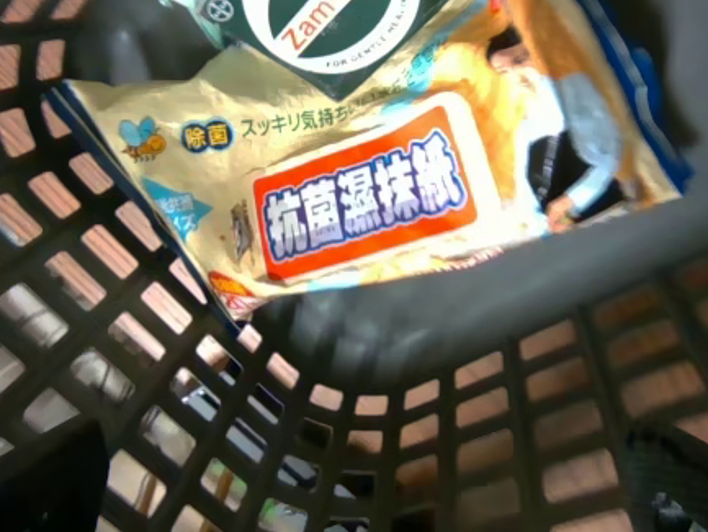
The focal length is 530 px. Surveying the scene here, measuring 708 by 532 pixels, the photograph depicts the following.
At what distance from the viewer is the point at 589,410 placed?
0.204 metres

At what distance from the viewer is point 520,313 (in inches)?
10.16

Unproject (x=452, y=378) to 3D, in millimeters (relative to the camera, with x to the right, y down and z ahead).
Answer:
(50, 57, 270)

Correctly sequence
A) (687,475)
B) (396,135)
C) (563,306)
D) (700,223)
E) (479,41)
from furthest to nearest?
(563,306), (700,223), (396,135), (479,41), (687,475)

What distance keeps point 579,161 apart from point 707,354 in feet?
0.286

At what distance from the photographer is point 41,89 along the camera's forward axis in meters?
0.220

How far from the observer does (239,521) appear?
0.761 ft

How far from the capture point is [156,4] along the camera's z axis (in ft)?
0.710

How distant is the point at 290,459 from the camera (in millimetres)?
264

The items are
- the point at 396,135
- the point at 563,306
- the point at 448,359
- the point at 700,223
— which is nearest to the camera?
the point at 396,135

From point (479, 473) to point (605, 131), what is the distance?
141 mm

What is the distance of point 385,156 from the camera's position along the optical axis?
0.193 metres

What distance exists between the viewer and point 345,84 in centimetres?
19.8

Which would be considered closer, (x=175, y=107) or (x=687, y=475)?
(x=687, y=475)

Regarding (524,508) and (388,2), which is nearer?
(388,2)

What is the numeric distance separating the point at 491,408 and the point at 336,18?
0.567 ft

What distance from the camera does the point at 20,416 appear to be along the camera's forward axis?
7.29 inches

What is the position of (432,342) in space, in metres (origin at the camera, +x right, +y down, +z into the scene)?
(0.042, 0.041, 0.283)

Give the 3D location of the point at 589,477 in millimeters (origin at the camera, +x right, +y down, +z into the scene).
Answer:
(83, 74, 185)

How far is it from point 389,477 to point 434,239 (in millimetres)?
129

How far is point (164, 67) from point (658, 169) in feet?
0.674

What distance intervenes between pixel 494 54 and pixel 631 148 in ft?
0.193

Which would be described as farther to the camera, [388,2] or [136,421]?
[136,421]
